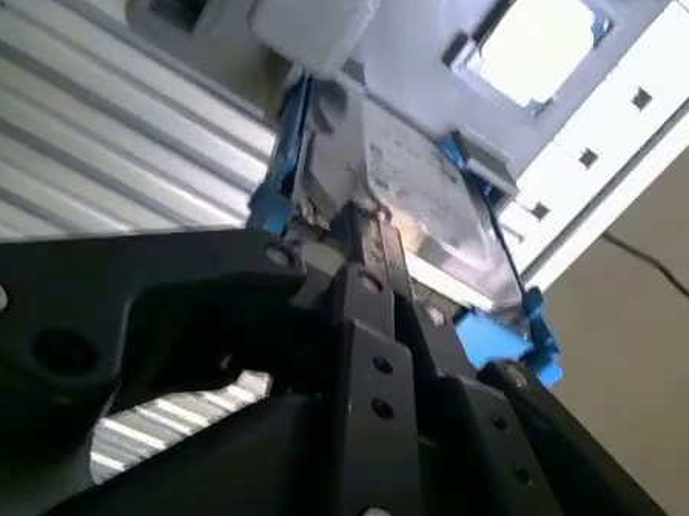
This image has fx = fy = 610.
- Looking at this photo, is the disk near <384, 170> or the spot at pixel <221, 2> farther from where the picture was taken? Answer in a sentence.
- Checking the disk near <384, 170> against the spot at pixel <221, 2>, the farther from the camera turns out to be the spot at pixel <221, 2>.
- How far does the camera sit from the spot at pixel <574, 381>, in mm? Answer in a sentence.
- The spot at pixel <574, 381> has a depth from the camera of 1580 millimeters.
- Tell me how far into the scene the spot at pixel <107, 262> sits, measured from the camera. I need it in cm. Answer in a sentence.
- Relative to the camera, the spot at pixel <107, 262> sits at a depth of 8.7 centimeters.
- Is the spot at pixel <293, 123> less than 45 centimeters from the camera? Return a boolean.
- true
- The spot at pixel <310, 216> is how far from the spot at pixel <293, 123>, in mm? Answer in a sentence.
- The vector from the spot at pixel <293, 123> to the spot at pixel <310, 216> has a length of 60 millimeters.
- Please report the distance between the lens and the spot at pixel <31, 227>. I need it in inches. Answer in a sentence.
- The depth of the spot at pixel <31, 227> is 14.0 inches.
